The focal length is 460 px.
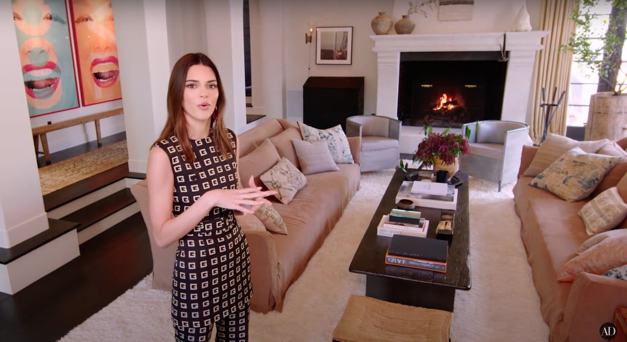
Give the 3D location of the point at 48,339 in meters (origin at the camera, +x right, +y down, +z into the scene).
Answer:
(-1.50, 0.95, 2.61)

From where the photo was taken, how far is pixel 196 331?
5.39 ft

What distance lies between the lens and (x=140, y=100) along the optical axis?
4598 millimetres

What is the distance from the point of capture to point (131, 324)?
2729mm

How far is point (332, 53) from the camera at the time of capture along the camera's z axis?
24.6 feet

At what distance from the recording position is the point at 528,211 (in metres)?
3.75

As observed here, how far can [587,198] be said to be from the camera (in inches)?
146

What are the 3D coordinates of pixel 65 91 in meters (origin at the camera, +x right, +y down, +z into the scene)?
(-3.04, -0.98, 5.65)

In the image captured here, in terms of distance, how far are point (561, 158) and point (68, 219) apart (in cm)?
426

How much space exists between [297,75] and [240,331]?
6434 millimetres

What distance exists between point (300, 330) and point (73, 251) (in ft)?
6.53

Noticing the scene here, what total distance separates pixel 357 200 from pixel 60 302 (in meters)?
2.78

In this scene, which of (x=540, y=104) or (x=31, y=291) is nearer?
(x=31, y=291)

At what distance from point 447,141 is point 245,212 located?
9.13 ft

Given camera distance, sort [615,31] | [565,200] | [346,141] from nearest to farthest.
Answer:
[565,200]
[346,141]
[615,31]

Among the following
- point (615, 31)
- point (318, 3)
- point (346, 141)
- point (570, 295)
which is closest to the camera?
point (570, 295)

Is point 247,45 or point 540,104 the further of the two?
point 247,45

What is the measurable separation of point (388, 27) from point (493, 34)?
4.64ft

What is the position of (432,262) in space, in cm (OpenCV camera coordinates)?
(66, 50, 255)

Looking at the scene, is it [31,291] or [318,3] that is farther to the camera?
[318,3]

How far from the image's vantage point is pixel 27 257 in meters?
3.14

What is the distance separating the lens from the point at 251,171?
360 centimetres

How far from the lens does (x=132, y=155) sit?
4.78 m
